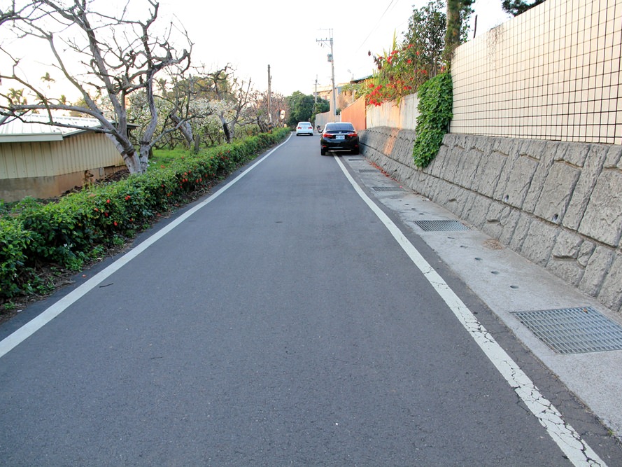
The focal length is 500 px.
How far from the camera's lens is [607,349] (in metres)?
3.71

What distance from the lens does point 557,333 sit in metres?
4.02

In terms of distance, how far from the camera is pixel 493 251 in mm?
6431

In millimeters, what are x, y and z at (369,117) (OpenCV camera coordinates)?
(3069, -6068, 26112)

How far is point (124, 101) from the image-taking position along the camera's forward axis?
13410 mm

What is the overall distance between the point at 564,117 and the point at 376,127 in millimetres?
16500

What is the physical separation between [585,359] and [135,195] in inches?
272

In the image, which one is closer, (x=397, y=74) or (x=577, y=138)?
(x=577, y=138)

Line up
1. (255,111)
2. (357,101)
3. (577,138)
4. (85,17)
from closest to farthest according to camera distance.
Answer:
(577,138) → (85,17) → (357,101) → (255,111)

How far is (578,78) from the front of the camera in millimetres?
5709

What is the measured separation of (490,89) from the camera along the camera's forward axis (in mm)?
8409

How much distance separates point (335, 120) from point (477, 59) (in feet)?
150

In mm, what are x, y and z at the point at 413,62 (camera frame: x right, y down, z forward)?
(3018, -5012, 14674)

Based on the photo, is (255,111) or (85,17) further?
(255,111)

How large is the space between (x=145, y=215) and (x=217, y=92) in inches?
503

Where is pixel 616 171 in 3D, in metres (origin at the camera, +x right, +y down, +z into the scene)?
(2.91, -0.59, 4.77)

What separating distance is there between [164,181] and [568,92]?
281 inches

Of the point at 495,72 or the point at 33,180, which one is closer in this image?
the point at 495,72

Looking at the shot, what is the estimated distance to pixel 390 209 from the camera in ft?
31.5

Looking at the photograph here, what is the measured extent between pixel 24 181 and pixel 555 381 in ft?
58.6

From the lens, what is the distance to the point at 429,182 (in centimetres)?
1085

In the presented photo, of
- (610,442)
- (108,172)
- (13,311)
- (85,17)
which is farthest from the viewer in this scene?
(108,172)

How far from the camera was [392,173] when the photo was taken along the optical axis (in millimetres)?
14947
